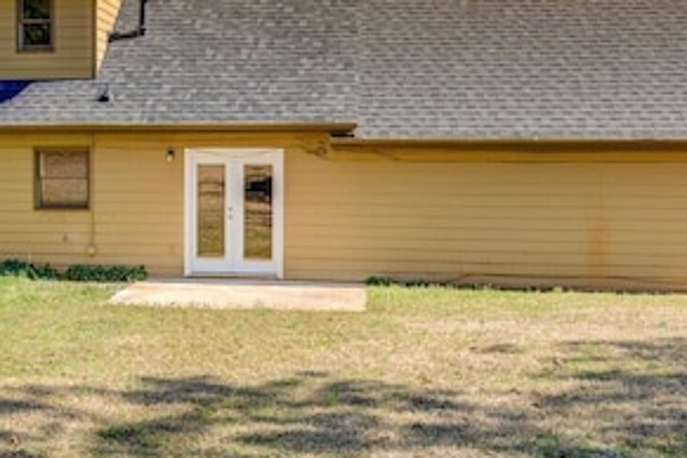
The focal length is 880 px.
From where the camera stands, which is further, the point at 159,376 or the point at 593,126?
the point at 593,126

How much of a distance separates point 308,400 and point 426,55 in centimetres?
940

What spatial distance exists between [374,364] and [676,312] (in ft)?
17.0

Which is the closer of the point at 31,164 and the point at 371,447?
the point at 371,447

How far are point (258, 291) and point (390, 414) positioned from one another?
6325 millimetres

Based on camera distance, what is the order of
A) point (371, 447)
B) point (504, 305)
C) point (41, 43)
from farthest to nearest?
point (41, 43), point (504, 305), point (371, 447)

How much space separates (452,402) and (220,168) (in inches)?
304

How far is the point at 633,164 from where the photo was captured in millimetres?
13285

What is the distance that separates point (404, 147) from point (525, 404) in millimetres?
7271

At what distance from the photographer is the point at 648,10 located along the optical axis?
50.5 ft

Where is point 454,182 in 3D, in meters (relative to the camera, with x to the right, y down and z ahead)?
(1.59, -0.68, 13.38)

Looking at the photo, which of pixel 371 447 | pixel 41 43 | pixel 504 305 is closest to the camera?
pixel 371 447

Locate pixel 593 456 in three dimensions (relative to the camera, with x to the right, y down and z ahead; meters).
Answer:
(1.37, 1.27, 5.18)

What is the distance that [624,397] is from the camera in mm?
6624

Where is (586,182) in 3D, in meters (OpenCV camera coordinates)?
(3.44, -0.67, 13.34)

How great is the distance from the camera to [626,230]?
43.9 feet

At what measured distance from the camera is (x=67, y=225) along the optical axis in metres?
13.2

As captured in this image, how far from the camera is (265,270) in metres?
13.3

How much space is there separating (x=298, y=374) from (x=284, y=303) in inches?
156

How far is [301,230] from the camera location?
43.6ft

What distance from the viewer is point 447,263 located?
13421 mm

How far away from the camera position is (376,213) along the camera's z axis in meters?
13.3
